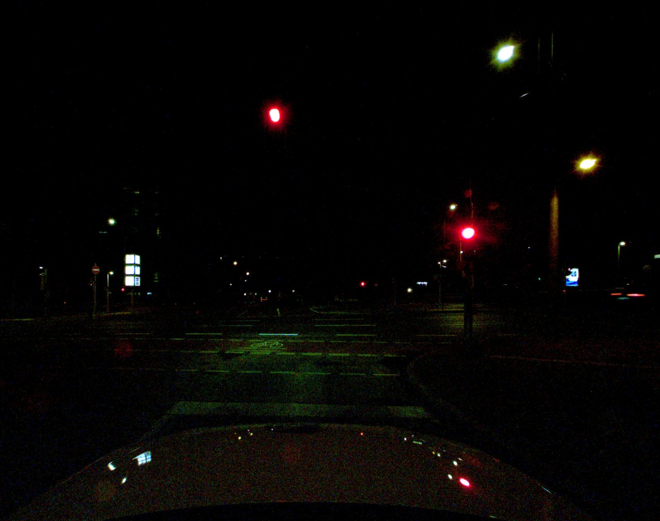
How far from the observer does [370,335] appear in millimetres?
13037

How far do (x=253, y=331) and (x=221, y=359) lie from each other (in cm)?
601

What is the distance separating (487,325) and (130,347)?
1472 cm

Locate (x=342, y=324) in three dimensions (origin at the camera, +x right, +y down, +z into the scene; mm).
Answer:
(597, 3121, 17200)

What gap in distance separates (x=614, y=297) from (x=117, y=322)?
3038 cm

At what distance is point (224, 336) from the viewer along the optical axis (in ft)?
40.7

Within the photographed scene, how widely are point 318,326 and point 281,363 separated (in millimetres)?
8523

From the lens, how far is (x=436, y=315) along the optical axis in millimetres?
21559

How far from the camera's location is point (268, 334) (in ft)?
42.8

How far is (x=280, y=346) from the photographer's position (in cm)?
1008

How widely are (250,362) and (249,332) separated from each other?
20.0 feet

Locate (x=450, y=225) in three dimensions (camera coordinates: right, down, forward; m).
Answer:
(16.57, -4.65, 51.75)

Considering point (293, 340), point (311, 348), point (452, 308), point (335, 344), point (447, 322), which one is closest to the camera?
point (311, 348)

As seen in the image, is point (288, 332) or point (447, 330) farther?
point (447, 330)

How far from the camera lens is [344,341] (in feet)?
36.7

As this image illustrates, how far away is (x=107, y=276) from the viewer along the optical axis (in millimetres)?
61523

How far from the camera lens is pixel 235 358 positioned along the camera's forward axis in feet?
26.2

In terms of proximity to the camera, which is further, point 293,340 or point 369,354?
point 293,340

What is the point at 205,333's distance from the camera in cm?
1309

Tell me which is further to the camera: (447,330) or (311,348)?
(447,330)

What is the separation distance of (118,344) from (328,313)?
1613 centimetres

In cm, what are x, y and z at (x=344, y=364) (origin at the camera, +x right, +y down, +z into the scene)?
(32, 228, 767)

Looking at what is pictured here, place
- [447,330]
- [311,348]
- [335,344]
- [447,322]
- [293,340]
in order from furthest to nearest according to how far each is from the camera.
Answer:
[447,322] → [447,330] → [293,340] → [335,344] → [311,348]
